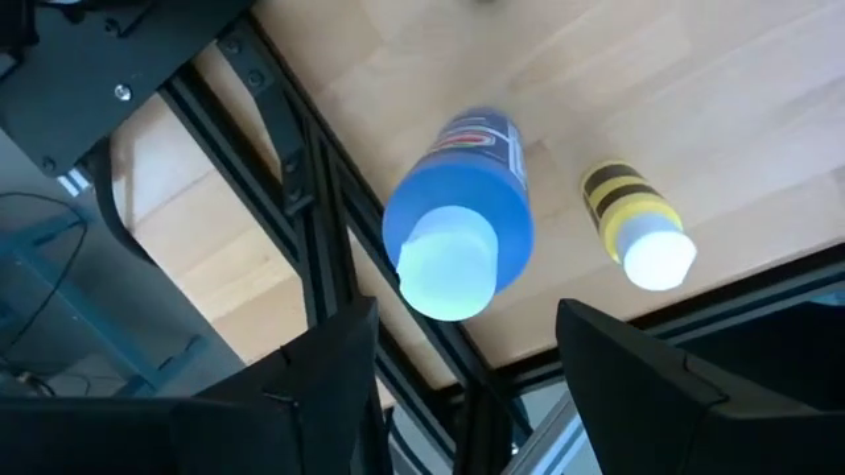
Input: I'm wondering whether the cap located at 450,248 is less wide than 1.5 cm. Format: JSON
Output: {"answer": false}
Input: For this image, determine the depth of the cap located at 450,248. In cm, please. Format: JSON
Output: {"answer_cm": 11.8}
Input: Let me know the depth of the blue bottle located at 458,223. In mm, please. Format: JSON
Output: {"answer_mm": 124}
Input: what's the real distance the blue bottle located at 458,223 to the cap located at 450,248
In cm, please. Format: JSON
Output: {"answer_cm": 0.9}
